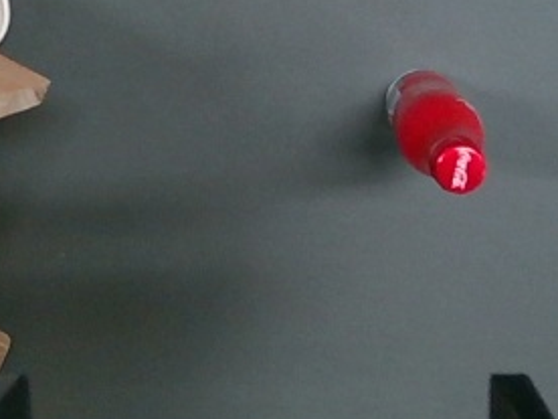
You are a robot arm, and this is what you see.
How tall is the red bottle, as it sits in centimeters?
About 19.5 centimetres.

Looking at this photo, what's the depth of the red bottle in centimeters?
About 44.4 centimetres.

